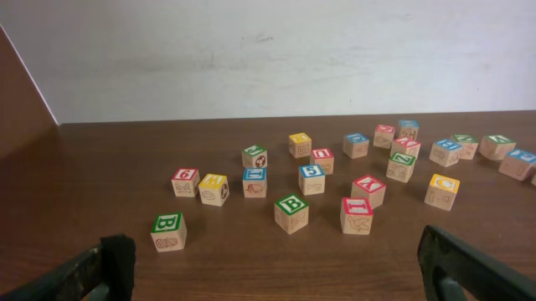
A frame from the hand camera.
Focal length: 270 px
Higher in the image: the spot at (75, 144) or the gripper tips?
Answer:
In the image, the spot at (75, 144) appears higher than the gripper tips.
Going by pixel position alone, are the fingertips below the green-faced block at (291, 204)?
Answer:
Yes.
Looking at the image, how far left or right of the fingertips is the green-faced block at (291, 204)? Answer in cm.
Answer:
I'd say 2.7 cm right.
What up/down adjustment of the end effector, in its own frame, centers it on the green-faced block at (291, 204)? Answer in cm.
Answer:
The up/down move of the end effector in its own frame that lines it up with the green-faced block at (291, 204) is 12.6 cm down.
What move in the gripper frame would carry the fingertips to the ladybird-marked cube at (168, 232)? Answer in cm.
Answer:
Move the gripper 10.8 cm left, 13.7 cm down and 15.5 cm forward.
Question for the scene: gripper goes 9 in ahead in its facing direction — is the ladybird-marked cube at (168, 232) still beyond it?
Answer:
No.
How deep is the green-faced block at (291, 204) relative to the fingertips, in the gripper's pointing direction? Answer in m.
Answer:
Around 0.191 m forward.
